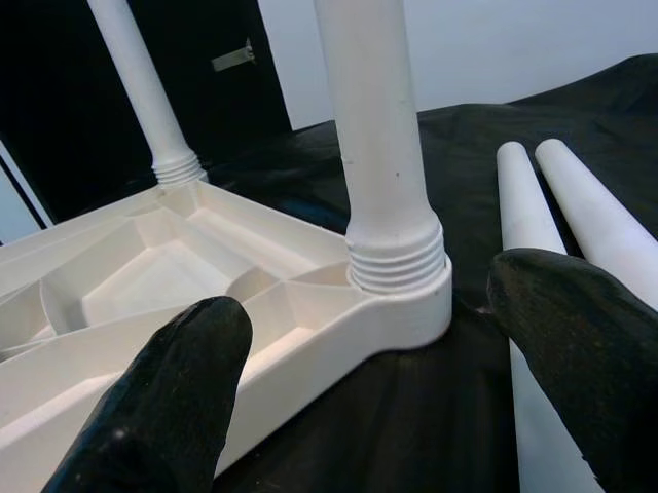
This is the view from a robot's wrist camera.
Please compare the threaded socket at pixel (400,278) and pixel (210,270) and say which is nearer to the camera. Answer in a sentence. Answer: The threaded socket at pixel (400,278) is nearer.
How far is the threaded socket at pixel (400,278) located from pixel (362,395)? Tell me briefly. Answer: Around 56mm, point to point.
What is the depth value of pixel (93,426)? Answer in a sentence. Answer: I'd estimate 61mm.
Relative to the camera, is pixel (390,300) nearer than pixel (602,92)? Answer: Yes.
